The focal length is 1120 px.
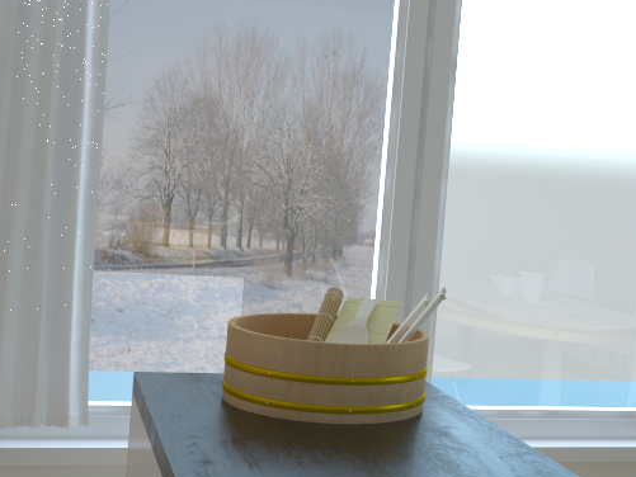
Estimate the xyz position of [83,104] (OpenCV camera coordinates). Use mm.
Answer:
(-641, -370, 3148)

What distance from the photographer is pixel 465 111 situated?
11.8ft

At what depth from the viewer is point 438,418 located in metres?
2.04

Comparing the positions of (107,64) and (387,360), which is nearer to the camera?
(387,360)

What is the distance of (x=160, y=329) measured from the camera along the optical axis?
11.2ft

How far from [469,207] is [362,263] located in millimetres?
397

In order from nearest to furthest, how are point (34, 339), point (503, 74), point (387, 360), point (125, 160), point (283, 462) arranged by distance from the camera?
point (283, 462) < point (387, 360) < point (34, 339) < point (125, 160) < point (503, 74)

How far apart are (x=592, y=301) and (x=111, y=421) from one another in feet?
5.25

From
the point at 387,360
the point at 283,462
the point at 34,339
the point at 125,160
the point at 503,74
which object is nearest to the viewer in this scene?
the point at 283,462

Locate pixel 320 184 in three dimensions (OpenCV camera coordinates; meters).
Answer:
(0.01, -0.17, 3.50)

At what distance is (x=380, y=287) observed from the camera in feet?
11.7

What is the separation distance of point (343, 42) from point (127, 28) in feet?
2.13

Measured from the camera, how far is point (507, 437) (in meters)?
1.92

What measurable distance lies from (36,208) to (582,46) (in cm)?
181

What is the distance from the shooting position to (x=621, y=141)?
3722mm

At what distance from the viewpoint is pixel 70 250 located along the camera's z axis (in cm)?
316

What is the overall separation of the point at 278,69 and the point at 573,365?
55.0 inches

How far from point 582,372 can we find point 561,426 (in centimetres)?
20

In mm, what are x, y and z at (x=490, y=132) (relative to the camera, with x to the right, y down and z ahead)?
(561, -345, 3610)

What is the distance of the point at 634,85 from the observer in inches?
146

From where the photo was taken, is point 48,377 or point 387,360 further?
point 48,377

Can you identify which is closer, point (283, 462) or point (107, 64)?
point (283, 462)

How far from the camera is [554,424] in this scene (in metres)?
3.71
